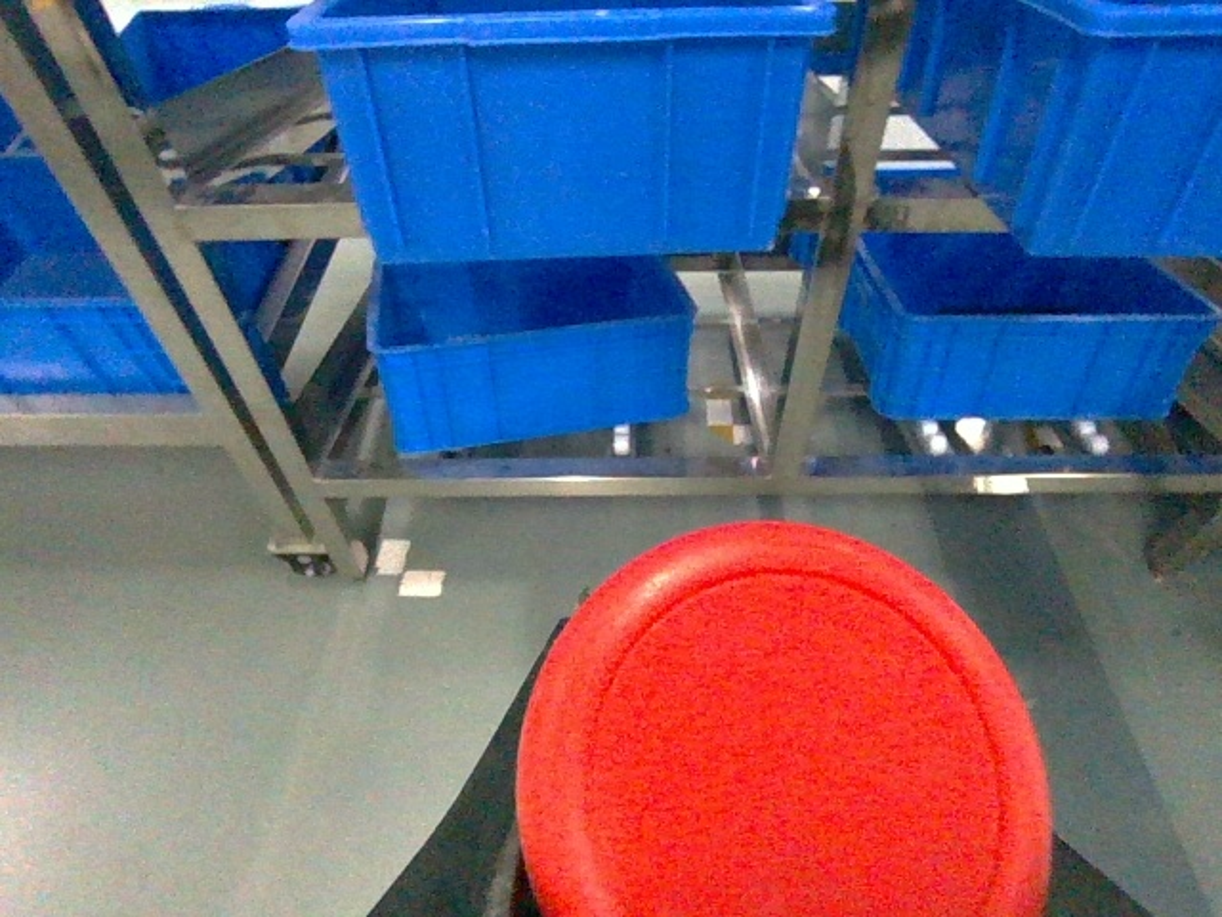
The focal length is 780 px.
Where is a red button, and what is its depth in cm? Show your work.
Pixel: (783, 736)
Opposite edges: (526, 719), (1030, 719)
Apparent size = 1030 − 526 = 504 px
Real size ≈ 4.2 cm
Distance from the camera = focal length × real size ÷ apparent size = 780 × 4.2 ÷ 504 = 6.5 cm
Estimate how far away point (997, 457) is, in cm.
106.2
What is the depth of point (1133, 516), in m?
1.340
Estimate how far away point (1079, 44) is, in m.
0.518
